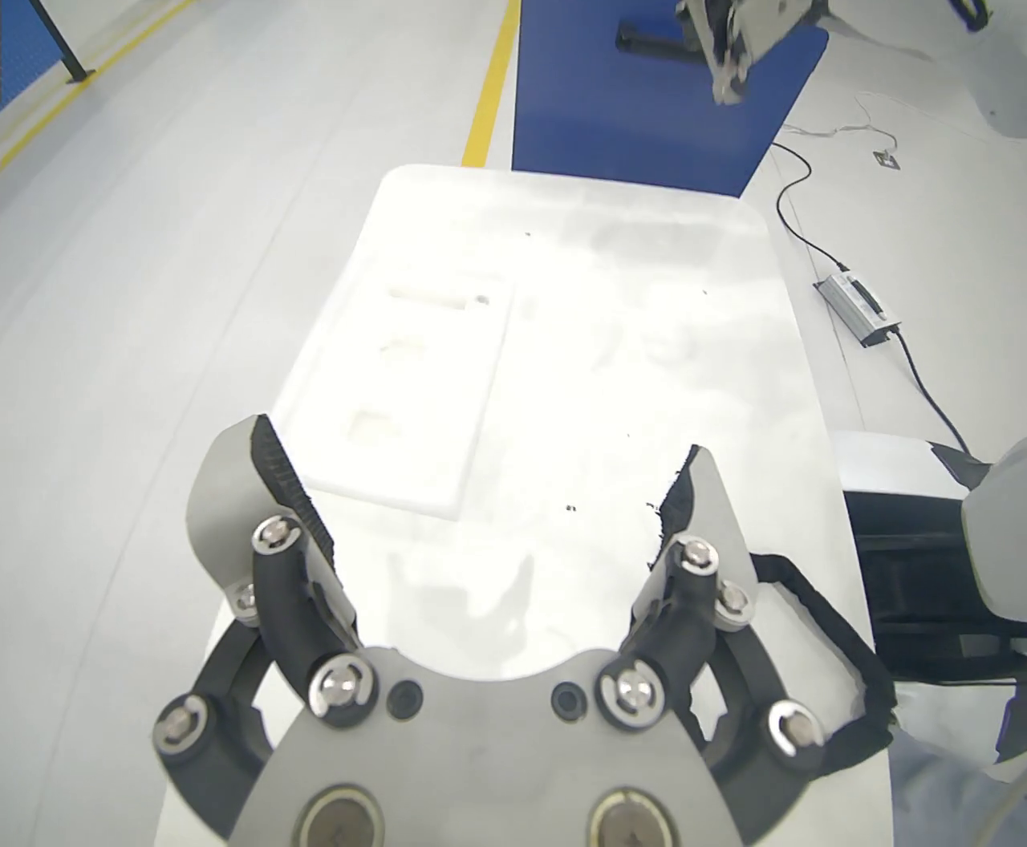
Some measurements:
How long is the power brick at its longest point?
Approx. 28.9 centimeters
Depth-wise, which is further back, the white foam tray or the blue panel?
The blue panel
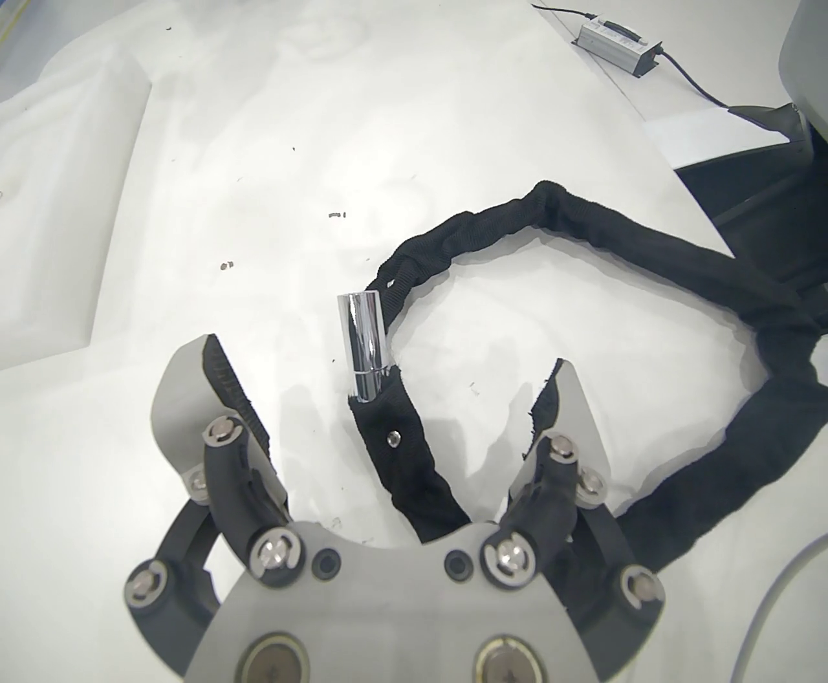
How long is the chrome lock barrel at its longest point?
Approx. 4.3 centimeters
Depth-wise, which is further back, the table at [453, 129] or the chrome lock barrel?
The table
